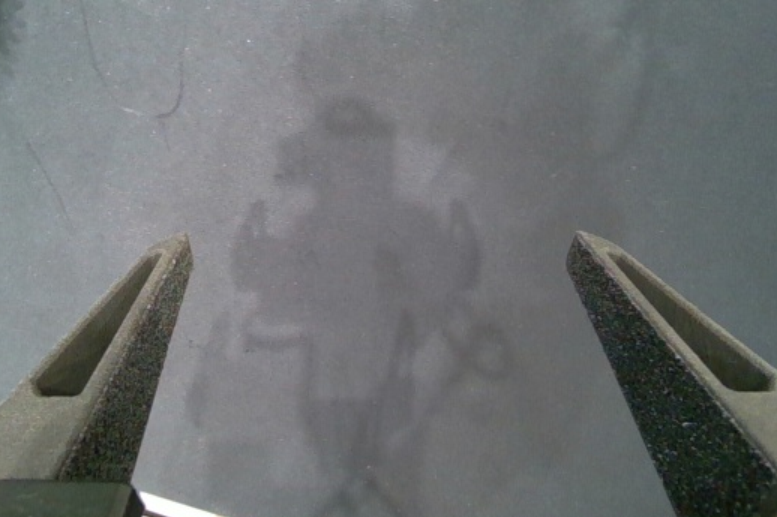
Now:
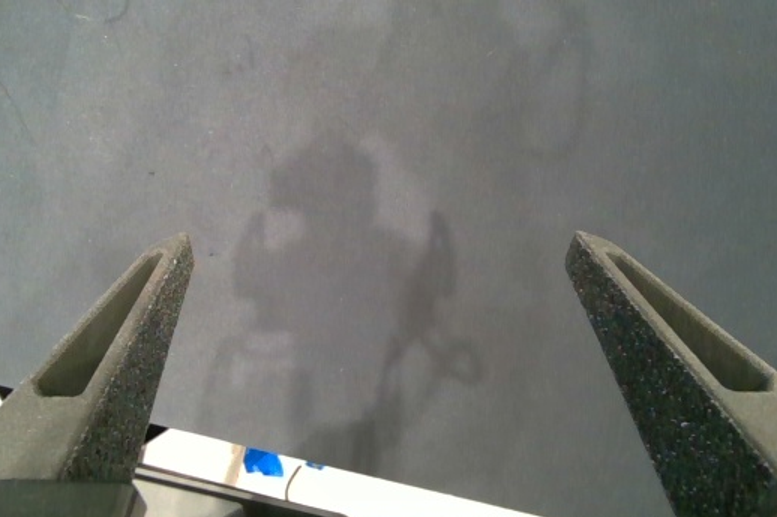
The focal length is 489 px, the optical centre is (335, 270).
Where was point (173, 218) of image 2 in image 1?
[210, 312]
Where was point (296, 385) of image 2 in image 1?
[320, 477]
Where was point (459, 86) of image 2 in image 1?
[516, 204]
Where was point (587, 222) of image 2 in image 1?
hidden
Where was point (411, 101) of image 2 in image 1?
[465, 216]
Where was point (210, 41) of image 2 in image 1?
[262, 143]
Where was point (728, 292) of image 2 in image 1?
hidden
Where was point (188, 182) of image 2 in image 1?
[228, 279]
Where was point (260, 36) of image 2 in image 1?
[314, 142]
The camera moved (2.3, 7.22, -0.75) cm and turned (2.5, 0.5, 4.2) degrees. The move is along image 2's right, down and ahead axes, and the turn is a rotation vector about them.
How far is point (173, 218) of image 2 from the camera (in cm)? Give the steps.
Same point in image 1: (210, 312)
Lens distortion: small
Without the rotation = (210, 312) rotated by (-2.5, -0.5, -4.2) degrees = (209, 343)
Shift in y = 343 - 218 = 125 px
Pixels from centre = 343 - 270 = 73 px
Depth = (focal length * move down - pixels from centre * move ahead) / shift = (489 * 7.22 - 73 * (-0.75)) / 125 = (3530.58 - (-54.75)) / 125 = 3585.33 / 125 = 28.7 cm
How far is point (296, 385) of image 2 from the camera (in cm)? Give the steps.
Same point in image 1: (320, 477)
Lens distortion: small
Without the rotation = (320, 477) rotated by (-2.5, -0.5, -4.2) degrees = (332, 503)
Shift in y = 503 - 385 = 118 px
Pixels from centre = 503 - 270 = 233 px
Depth = (focal length * move down - pixels from centre * move ahead) / shift = (489 * 7.22 - 233 * (-0.75)) / 118 = (3530.58 - (-174.75)) / 118 = 3705.33 / 118 = 31.4 cm
